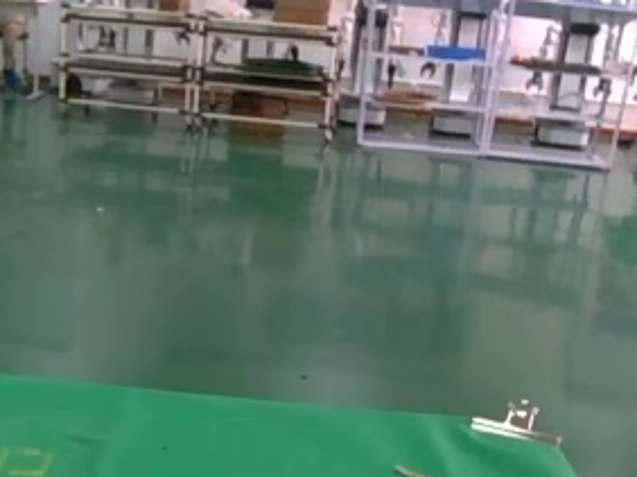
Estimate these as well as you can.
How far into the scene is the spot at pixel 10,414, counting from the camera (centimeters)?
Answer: 71.8 centimeters.
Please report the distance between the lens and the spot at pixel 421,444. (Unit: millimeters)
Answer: 772 millimeters.
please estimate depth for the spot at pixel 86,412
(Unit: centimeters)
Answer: 74.5 centimeters.
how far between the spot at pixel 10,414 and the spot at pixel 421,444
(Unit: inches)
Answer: 13.9 inches.
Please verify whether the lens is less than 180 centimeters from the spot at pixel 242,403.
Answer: Yes.
